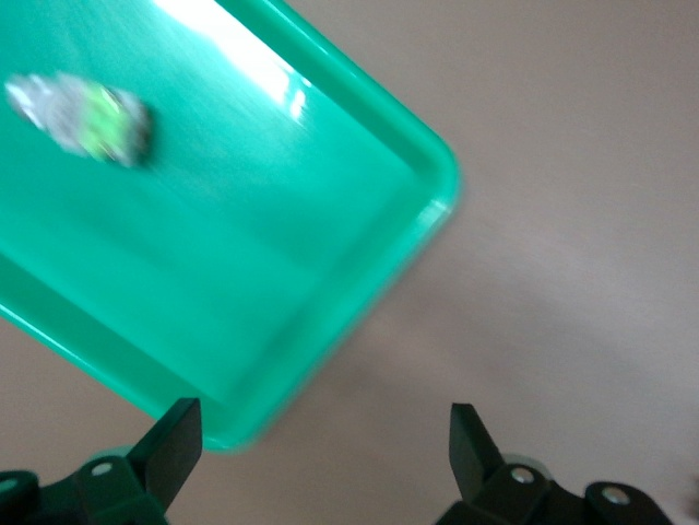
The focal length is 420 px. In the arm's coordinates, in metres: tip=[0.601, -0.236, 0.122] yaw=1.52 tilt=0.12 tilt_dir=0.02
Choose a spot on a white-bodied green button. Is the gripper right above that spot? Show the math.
White-bodied green button: pixel (82, 115)
Going straight down, the gripper lands at: (335, 331)
Error right in the image ~ -0.135 m
Error up in the image ~ 0.131 m
Image right, in the arm's axes = (cos(yaw), sin(yaw)) = (cos(1.52), sin(1.52)) = (0.051, 0.999)
Image up, in the arm's axes = (-sin(yaw), cos(yaw)) = (-0.999, 0.051)
Move = error right * image right + error up * image up = -0.135 * (0.051, 0.999) + 0.131 * (-0.999, 0.051) = (-0.138, -0.128) m
Target = tip + move = (0.601, -0.236) + (-0.138, -0.128) = (0.463, -0.364) m
Length of the move = sqrt((-0.138)**2 + (-0.128)**2) = 0.188 m
Lined up (within 0.02 m)? 0.188 >= 0.02, so no
